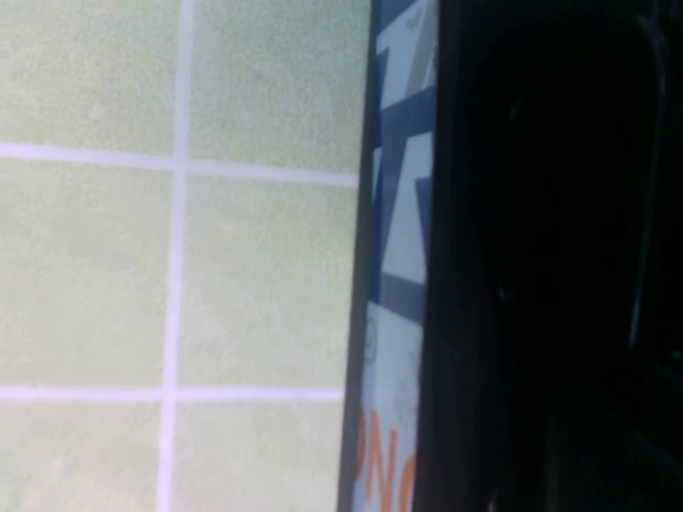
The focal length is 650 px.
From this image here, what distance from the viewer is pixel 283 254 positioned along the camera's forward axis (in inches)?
5.78

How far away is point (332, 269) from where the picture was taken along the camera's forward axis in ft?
0.49

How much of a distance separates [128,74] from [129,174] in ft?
0.07

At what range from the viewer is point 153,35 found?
0.14 meters

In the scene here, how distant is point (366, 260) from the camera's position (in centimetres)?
13.8

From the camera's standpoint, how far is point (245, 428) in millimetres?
149

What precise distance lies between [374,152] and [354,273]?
28 mm

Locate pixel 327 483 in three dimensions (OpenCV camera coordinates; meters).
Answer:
(-0.003, 0.051, 0.155)

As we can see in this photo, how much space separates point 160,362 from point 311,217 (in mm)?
46

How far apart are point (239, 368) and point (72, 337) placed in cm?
3.6

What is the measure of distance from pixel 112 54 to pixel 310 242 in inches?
2.24

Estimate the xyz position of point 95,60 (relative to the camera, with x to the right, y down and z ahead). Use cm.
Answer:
(-5.0, -4.3, 13.4)

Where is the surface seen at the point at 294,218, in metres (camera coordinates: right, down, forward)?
(-0.010, -0.012, 0.147)

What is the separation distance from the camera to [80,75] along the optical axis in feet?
0.44

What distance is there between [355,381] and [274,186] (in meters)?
0.05

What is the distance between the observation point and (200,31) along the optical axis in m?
0.14

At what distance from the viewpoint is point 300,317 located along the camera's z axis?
0.15 metres

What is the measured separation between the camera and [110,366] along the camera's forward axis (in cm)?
14.0
